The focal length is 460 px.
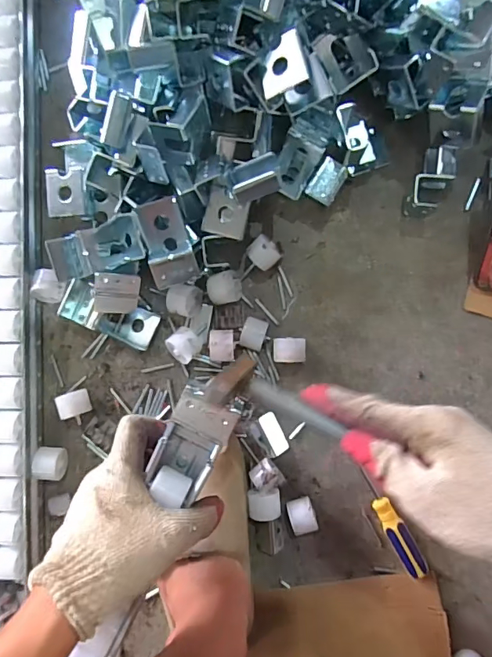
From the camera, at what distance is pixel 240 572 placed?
17.42 inches

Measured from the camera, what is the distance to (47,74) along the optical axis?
0.53 meters

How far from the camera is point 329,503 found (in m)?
0.51

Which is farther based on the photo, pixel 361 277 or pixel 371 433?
pixel 361 277

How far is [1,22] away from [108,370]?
1.311 ft

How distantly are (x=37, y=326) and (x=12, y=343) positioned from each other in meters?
0.04

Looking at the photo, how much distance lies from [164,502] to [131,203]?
292 mm

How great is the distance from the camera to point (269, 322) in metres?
0.51

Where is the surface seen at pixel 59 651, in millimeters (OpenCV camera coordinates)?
(-109, 188, 266)

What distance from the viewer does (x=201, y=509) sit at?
339mm

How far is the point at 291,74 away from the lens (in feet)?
1.33

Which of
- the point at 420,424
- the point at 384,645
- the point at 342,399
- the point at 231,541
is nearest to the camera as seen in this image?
the point at 420,424

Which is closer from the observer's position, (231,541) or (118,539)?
(118,539)

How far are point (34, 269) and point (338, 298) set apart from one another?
0.34 metres

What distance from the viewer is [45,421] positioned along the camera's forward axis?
1.723 feet

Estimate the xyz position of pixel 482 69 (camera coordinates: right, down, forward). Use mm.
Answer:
(219, -239, 420)

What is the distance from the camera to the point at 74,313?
0.50 meters

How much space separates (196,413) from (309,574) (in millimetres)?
291

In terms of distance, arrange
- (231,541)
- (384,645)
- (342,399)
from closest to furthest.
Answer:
(342,399) → (231,541) → (384,645)

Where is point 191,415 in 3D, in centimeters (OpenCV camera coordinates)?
(-4.0, 6.4, 33.3)

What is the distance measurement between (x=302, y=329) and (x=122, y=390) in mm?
216

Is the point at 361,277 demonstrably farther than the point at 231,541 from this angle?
Yes

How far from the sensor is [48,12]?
0.54 metres
